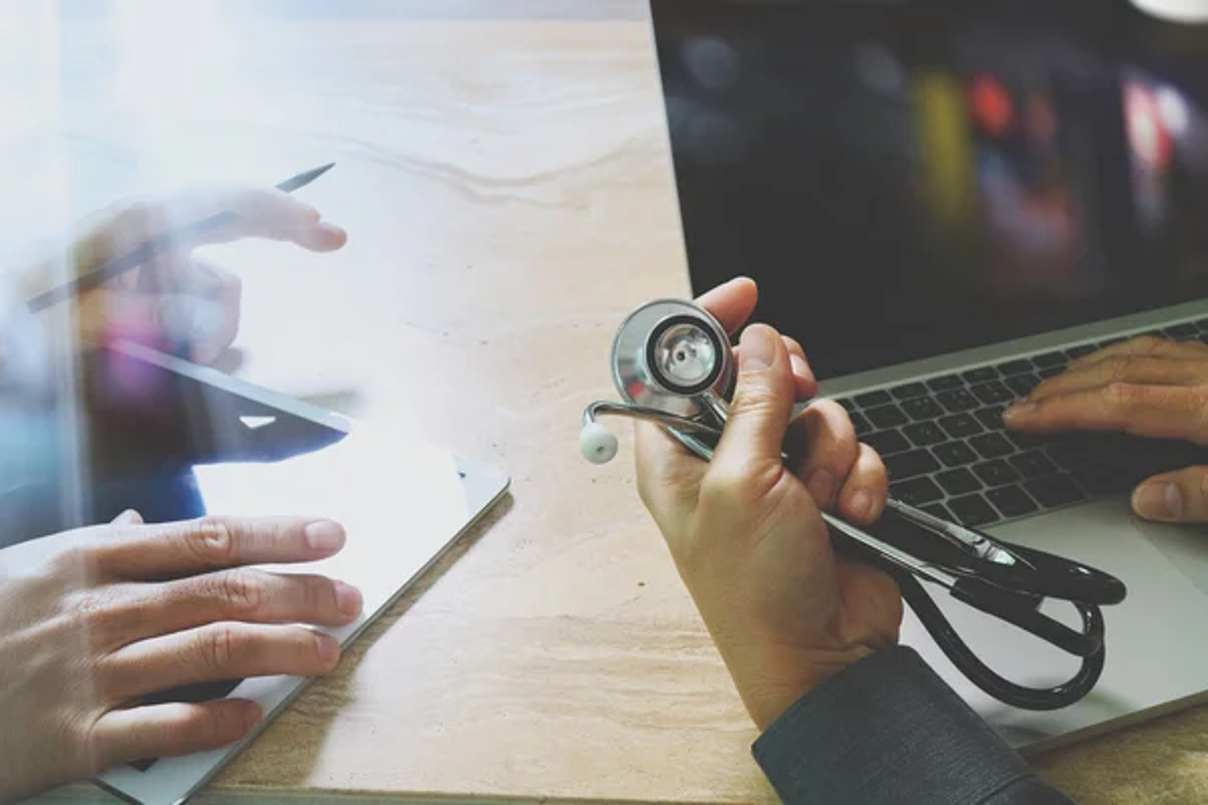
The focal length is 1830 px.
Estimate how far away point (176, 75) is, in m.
1.227
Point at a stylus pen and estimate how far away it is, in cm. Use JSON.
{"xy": [156, 248], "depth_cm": 99.6}
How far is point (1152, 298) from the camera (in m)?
0.974
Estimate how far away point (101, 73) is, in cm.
122.1
